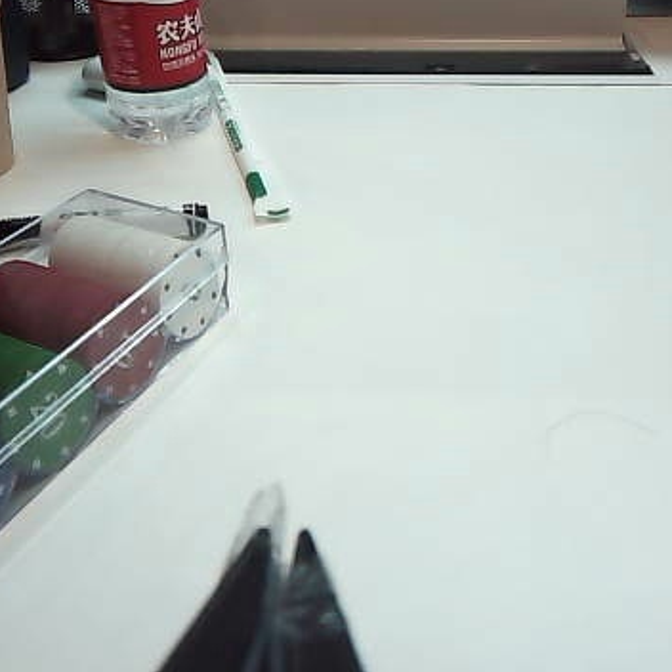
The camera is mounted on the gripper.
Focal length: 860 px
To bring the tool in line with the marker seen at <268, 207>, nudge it left.
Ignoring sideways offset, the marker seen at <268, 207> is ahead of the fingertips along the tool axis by 331 millimeters.
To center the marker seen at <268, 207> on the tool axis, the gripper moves 44 millimeters to the left and 134 millimeters down.
